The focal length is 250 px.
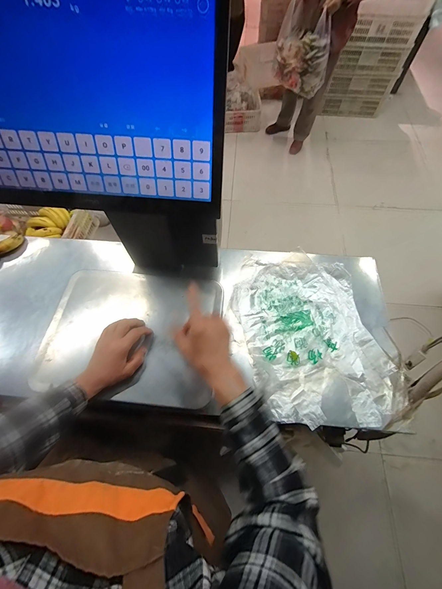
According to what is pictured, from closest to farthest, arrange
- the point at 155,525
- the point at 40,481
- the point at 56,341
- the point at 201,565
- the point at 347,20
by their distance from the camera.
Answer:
1. the point at 201,565
2. the point at 155,525
3. the point at 40,481
4. the point at 56,341
5. the point at 347,20

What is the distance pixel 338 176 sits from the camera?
95.98 inches

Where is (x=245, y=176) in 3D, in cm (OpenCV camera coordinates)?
(23.5, -113.7, 245.4)

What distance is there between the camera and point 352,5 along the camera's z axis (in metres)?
1.538

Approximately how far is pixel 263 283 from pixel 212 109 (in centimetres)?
47.9

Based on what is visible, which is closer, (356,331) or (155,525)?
(155,525)

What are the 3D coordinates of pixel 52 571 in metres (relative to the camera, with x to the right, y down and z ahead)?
(-0.138, 0.227, 0.209)

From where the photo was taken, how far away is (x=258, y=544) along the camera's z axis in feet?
0.875

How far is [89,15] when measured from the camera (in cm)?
25.8

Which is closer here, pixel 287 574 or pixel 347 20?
pixel 287 574

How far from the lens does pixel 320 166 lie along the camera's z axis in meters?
2.477

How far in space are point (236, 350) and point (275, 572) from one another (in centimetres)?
40.9

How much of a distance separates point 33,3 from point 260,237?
6.216 feet

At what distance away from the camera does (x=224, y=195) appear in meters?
2.221

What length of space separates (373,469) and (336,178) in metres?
2.328

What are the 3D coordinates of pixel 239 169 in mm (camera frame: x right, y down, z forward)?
(177, -1199, 2444)

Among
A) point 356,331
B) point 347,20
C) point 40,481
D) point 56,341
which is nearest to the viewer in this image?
point 40,481

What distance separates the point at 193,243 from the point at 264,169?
86.18 inches

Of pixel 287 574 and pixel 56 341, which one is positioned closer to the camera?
pixel 287 574

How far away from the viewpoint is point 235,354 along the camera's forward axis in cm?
62.3

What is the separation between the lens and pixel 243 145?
256.7 centimetres

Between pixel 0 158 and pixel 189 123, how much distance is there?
26.4 cm

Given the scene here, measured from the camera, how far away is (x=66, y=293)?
0.639 meters
